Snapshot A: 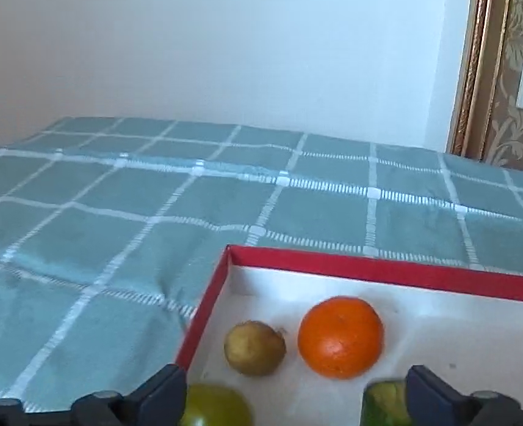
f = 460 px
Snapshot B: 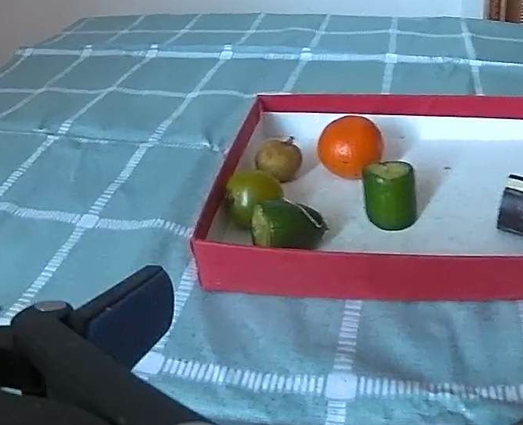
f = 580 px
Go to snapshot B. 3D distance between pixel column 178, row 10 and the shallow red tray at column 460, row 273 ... 32.2 inches
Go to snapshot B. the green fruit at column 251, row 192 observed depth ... 13.1 inches
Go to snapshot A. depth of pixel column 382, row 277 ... 10.6 inches
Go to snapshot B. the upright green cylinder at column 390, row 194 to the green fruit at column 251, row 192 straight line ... 3.1 inches
